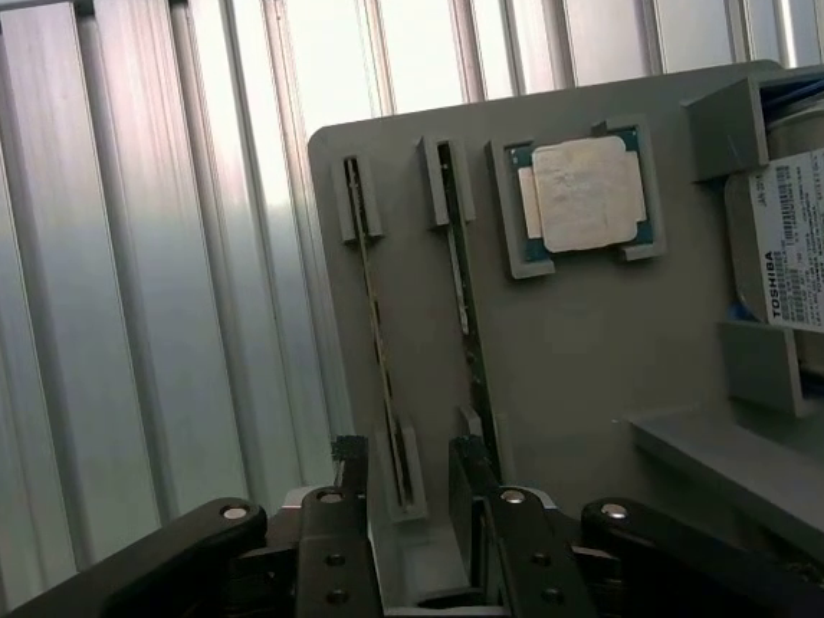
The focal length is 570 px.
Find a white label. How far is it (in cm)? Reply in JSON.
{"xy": [797, 190], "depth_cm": 19.3}
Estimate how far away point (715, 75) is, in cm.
24.1
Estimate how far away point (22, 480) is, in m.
0.242
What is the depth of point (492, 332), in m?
0.237
